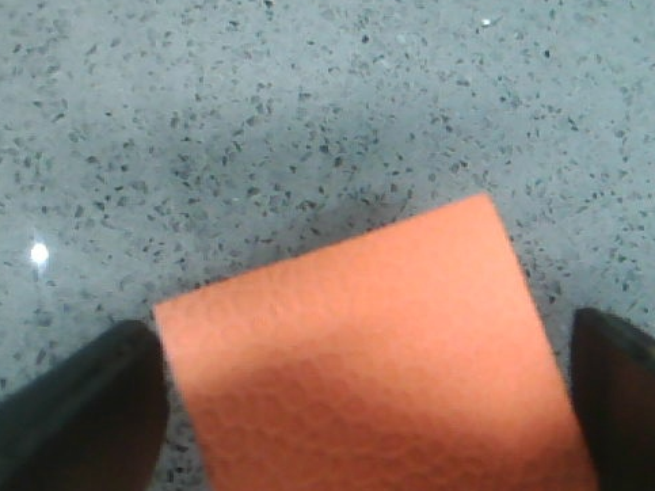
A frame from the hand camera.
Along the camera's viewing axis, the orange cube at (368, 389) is 10.5 centimeters out.
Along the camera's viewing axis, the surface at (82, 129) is 17.3 centimeters out.
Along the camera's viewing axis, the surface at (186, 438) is 15.8 centimeters out.
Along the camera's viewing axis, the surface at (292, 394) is 10.3 centimeters out.
